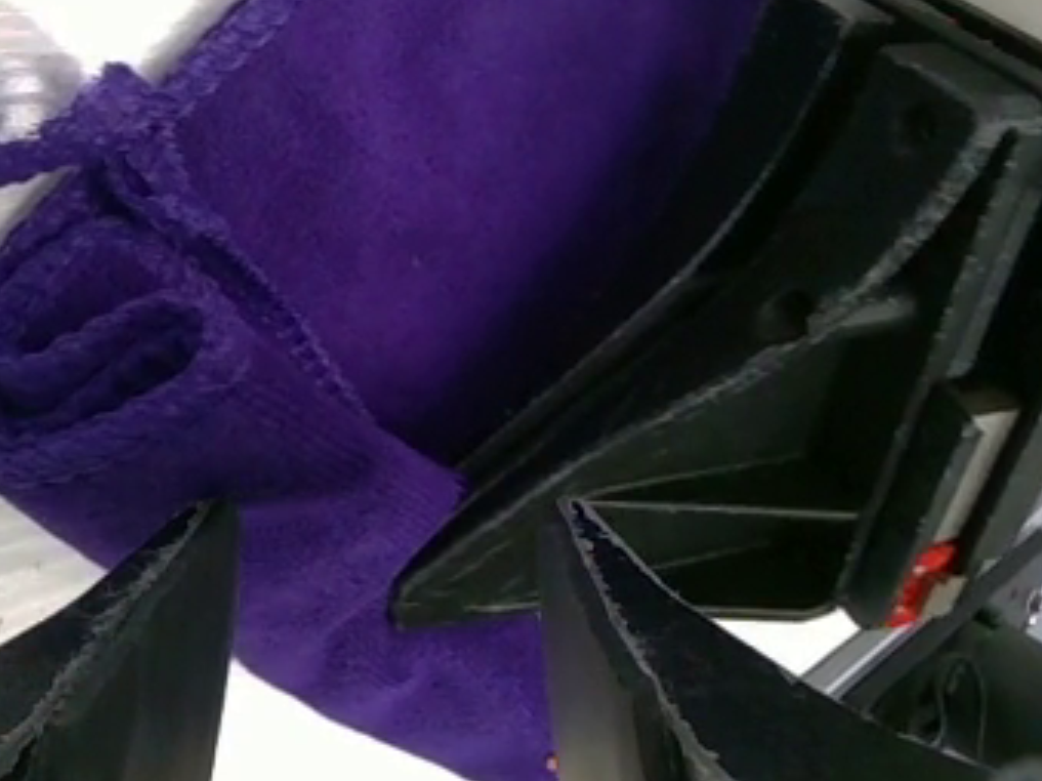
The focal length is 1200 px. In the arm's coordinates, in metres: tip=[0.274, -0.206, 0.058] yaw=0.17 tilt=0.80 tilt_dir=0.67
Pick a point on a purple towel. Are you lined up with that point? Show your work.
Purple towel: pixel (318, 253)
Where the gripper would land if lowered vertically: (275, 426)
Gap right in the image ≈ 0.023 m
Gap up in the image ≈ 0.011 m
Image right, in the arm's axes = (cos(yaw), sin(yaw)) = (cos(0.17), sin(0.17)) = (0.986, 0.169)
Image up, in the arm's axes = (-sin(yaw), cos(yaw)) = (-0.169, 0.986)
Move = gap right * image right + gap up * image up = 0.023 * (0.986, 0.169) + 0.011 * (-0.169, 0.986) = (0.021, 0.015) m
Target = tip + move = (0.274, -0.206) + (0.021, 0.015) = (0.295, -0.191) m
Distance to move = sqrt(0.021^2 + 0.015^2) = 0.026 m
Lined up (within 0.02 m)? 0.026 >= 0.02, so no
